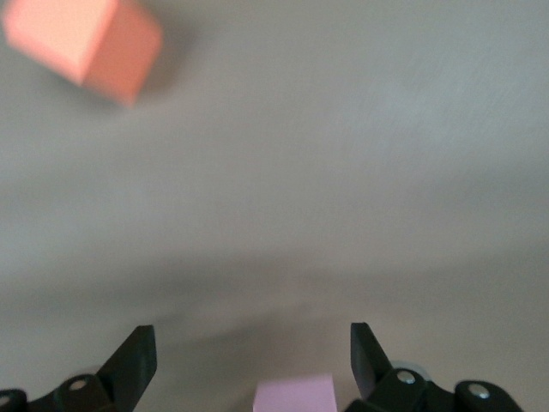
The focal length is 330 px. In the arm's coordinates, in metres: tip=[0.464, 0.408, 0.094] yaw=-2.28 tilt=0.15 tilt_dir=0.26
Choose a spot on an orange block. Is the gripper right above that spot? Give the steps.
Orange block: at (99, 43)
Where the gripper would land: (277, 278)
Offset right in the picture ≈ -0.108 m
Offset up in the picture ≈ 0.166 m
Picture right, in the arm's axes = (cos(yaw), sin(yaw)) = (cos(-2.28), sin(-2.28)) = (-0.651, -0.759)
Picture up, in the arm's axes = (-sin(yaw), cos(yaw)) = (0.759, -0.651)
Move = offset right × picture right + offset up × picture up = -0.108 × (-0.651, -0.759) + 0.166 × (0.759, -0.651) = (0.196, -0.026) m
Goal = tip + move = (0.464, 0.408) + (0.196, -0.026) = (0.660, 0.382) m
Length of the move = √(0.196² + (-0.026)²) = 0.198 m
Lined up (within 0.02 m)? 0.198 ≥ 0.02, so no
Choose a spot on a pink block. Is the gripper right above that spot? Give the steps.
Pink block: at (310, 394)
Where the gripper would land: (277, 278)
Offset right in the picture ≈ 0.026 m
Offset up in the picture ≈ -0.088 m
Picture right, in the arm's axes = (cos(yaw), sin(yaw)) = (cos(-2.28), sin(-2.28)) = (-0.651, -0.759)
Picture up, in the arm's axes = (-sin(yaw), cos(yaw)) = (0.759, -0.651)
Move = offset right × picture right + offset up × picture up = 0.026 × (-0.651, -0.759) + (-0.088) × (0.759, -0.651) = (-0.084, 0.038) m
Goal = tip + move = (0.464, 0.408) + (-0.084, 0.038) = (0.380, 0.446) m
Length of the move = √((-0.084)² + 0.038²) = 0.092 m
Lined up (within 0.02 m)? 0.092 ≥ 0.02, so no
